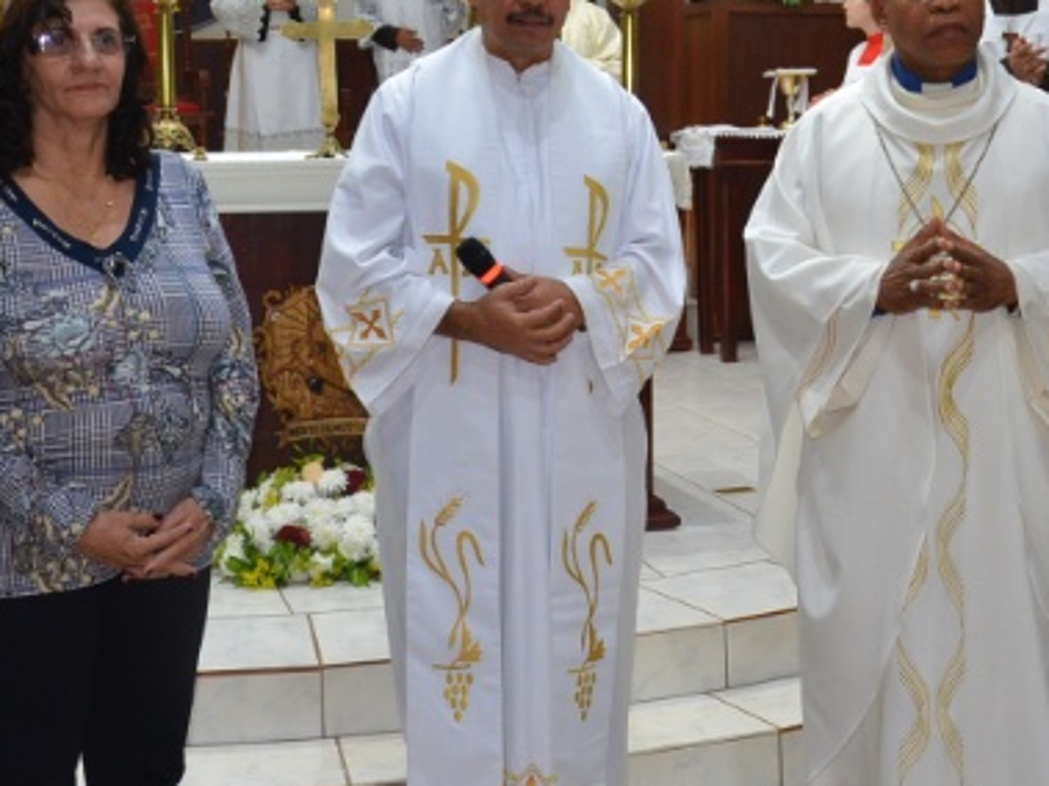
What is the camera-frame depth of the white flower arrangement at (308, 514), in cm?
473.0
